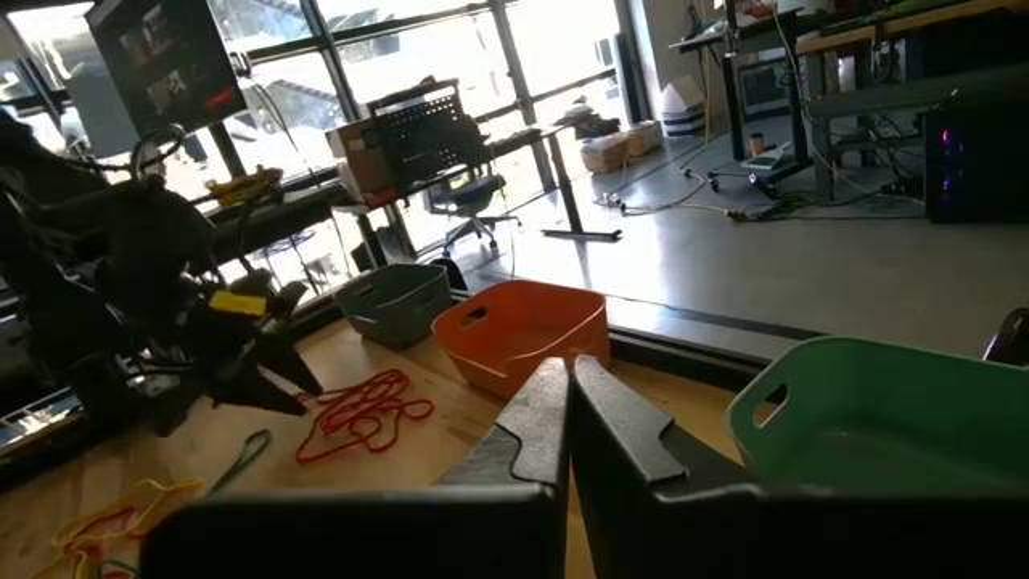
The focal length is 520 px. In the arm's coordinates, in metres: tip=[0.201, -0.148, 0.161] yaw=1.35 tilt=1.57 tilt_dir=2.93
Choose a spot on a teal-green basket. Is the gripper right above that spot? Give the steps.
Teal-green basket: at (885, 427)
Where the gripper would land: below the picture
Gap right in the picture ≈ 0.146 m
Gap up in the picture ≈ 0.140 m
Picture right, in the arm's axes = (cos(yaw), sin(yaw)) = (cos(1.35), sin(1.35)) = (0.219, 0.976)
Picture up, in the arm's axes = (-sin(yaw), cos(yaw)) = (-0.976, 0.219)
Move = gap right · picture right + gap up · picture up = 0.146 · (0.219, 0.976) + 0.140 · (-0.976, 0.219) = (-0.105, 0.173) m
Goal = tip + move = (0.201, -0.148) + (-0.105, 0.173) = (0.096, 0.025) m
Distance to move = √((-0.105)² + 0.173²) = 0.202 m
Lined up (within 0.02 m)? 0.202 ≥ 0.02, so no
